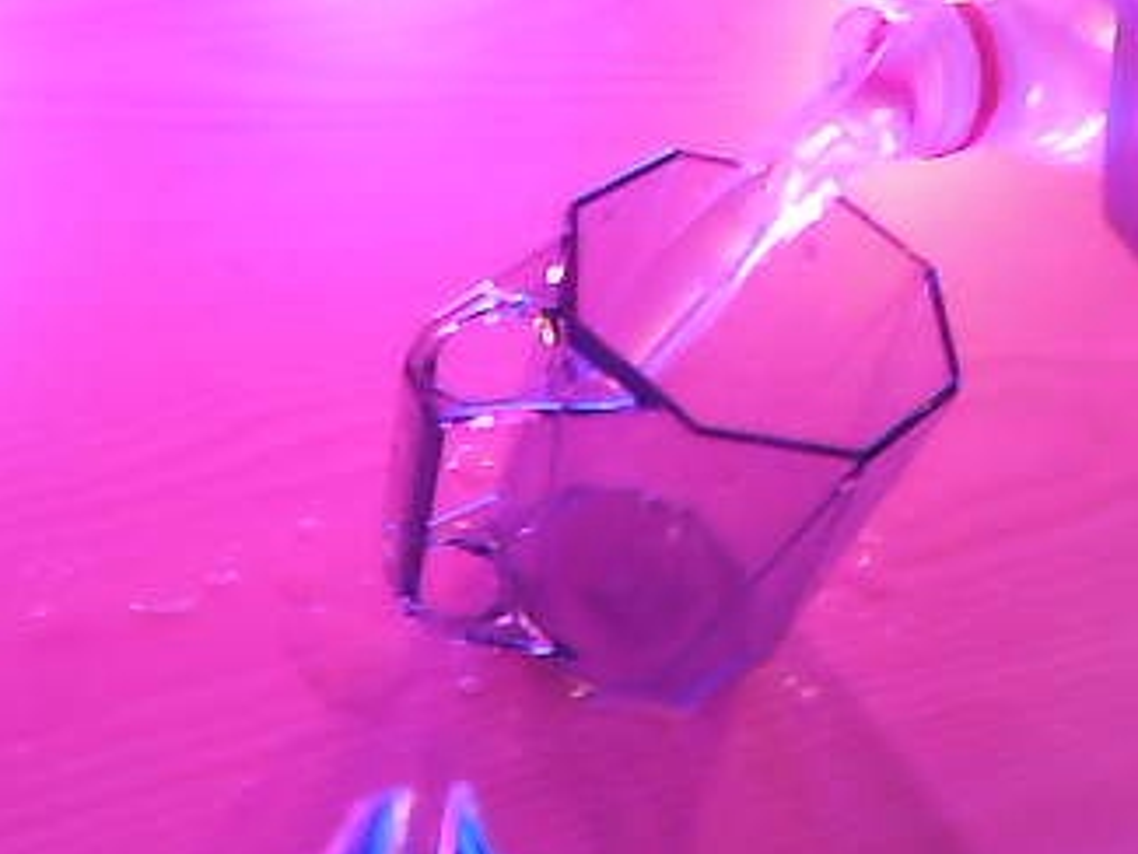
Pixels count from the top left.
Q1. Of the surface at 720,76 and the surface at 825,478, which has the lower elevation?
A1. the surface at 720,76

